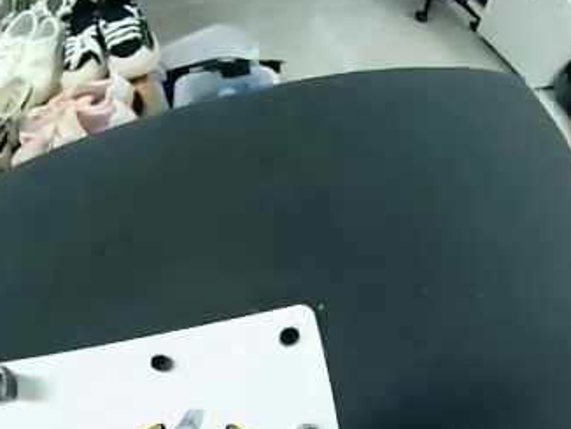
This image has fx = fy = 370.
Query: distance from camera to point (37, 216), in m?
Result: 0.258 metres
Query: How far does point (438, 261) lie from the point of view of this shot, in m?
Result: 0.263 metres
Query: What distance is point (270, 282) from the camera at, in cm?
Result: 24.5 centimetres
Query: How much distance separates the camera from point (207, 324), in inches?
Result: 9.0 inches
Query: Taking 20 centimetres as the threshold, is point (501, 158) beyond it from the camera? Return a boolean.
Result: true
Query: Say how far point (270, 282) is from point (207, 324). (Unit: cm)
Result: 5.1 centimetres
